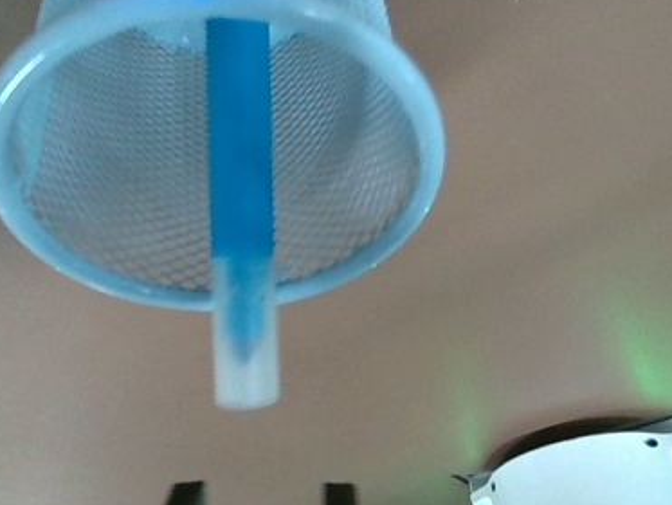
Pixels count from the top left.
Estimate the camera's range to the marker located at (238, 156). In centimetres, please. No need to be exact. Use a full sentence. The marker located at (238, 156) lies at roughly 16cm from the camera.
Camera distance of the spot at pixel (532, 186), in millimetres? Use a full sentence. The range from the camera to the spot at pixel (532, 186) is 295mm.
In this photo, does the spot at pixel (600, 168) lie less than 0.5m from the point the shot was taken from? Yes
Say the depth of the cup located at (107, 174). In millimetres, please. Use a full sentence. The estimated depth of the cup located at (107, 174) from the camera is 171mm.
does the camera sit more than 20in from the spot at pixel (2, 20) No
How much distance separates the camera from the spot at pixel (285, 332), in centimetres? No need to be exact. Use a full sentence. The estimated depth of the spot at pixel (285, 332) from the camera is 37cm.
